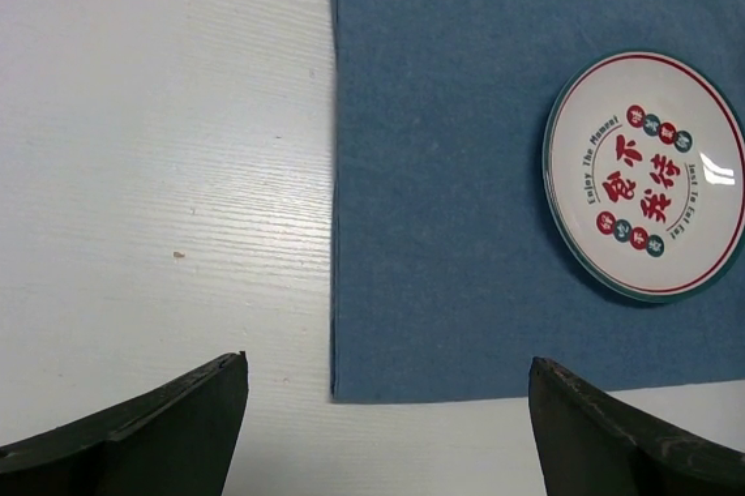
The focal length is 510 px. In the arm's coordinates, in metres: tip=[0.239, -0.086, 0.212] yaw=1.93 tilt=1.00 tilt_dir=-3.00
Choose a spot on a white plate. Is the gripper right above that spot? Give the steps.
White plate: at (650, 166)
Spot straight below the gripper: (304, 358)
Offset right in the picture ≈ 0.274 m
Offset up in the picture ≈ 0.155 m
Picture right, in the arm's axes = (cos(yaw), sin(yaw)) = (cos(1.93), sin(1.93)) = (-0.352, 0.936)
Picture up, in the arm's axes = (-sin(yaw), cos(yaw)) = (-0.936, -0.352)
Move = offset right × picture right + offset up × picture up = 0.274 × (-0.352, 0.936) + 0.155 × (-0.936, -0.352) = (-0.242, 0.202) m
Target = tip + move = (0.239, -0.086) + (-0.242, 0.202) = (-0.003, 0.116) m
Length of the move = √((-0.242)² + 0.202²) = 0.315 m
Lined up (within 0.02 m)? 0.315 ≥ 0.02, so no
